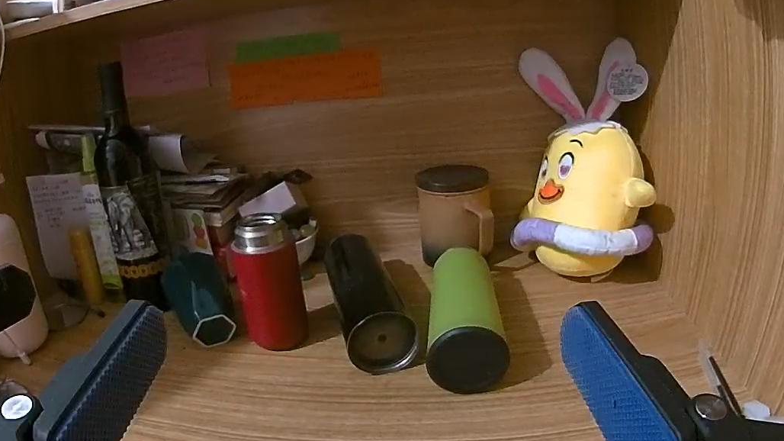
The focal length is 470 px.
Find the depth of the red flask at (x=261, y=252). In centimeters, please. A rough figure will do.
The depth is 41 centimeters.
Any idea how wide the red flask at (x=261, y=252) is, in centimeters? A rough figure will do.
6 centimeters
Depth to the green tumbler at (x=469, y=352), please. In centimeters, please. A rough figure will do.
The camera is 34 centimeters from the green tumbler at (x=469, y=352).
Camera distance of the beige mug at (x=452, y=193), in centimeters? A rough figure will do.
It's 53 centimeters away.
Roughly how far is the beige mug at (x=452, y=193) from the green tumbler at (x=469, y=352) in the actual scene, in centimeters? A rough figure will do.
Approximately 22 centimeters.
